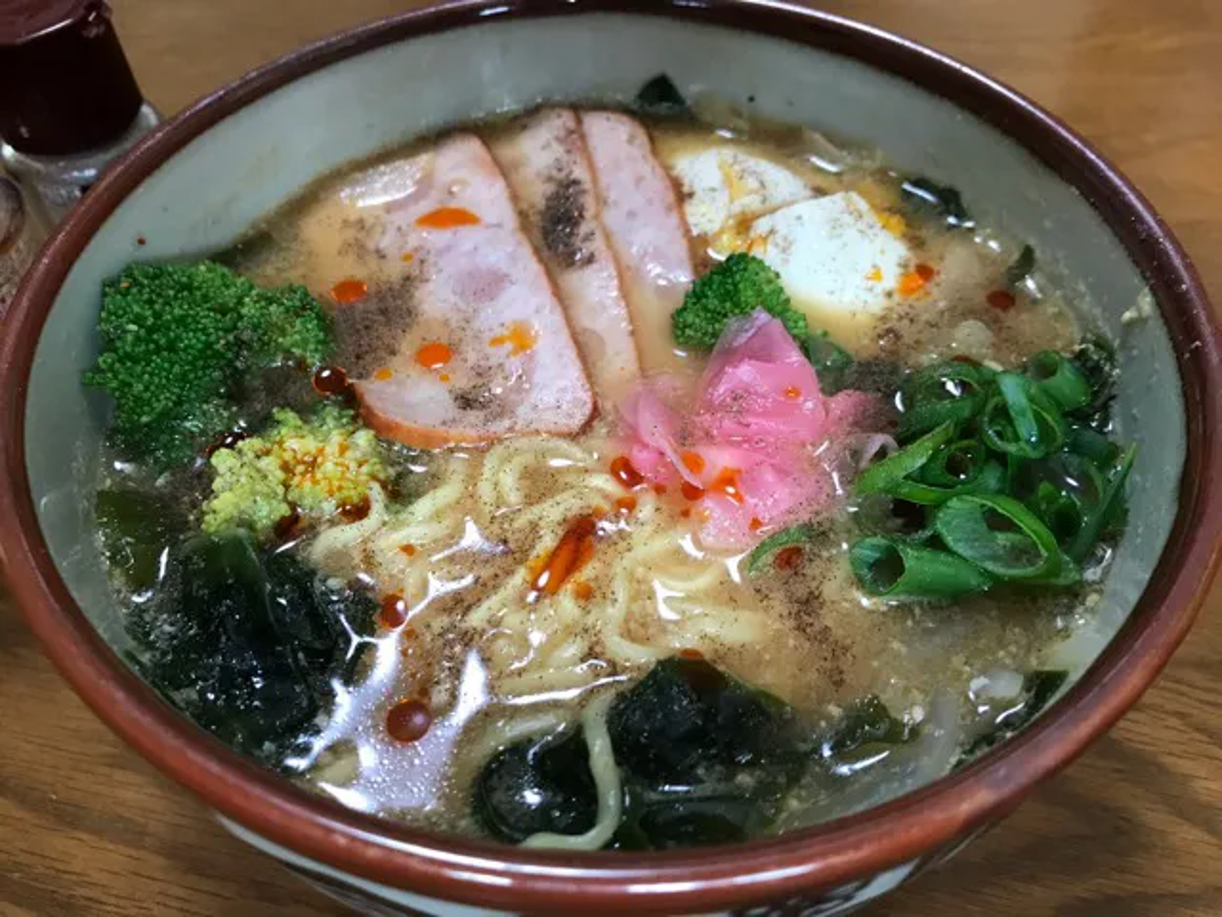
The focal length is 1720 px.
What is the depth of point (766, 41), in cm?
32.4
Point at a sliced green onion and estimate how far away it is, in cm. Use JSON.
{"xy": [913, 570], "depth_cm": 26.7}
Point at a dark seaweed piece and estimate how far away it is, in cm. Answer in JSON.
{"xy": [663, 765], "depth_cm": 25.4}
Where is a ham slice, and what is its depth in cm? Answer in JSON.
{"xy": [463, 310], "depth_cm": 31.3}
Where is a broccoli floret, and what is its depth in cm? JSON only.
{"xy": [193, 350], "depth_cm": 29.0}
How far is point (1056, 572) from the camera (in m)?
0.264
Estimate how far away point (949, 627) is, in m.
0.273
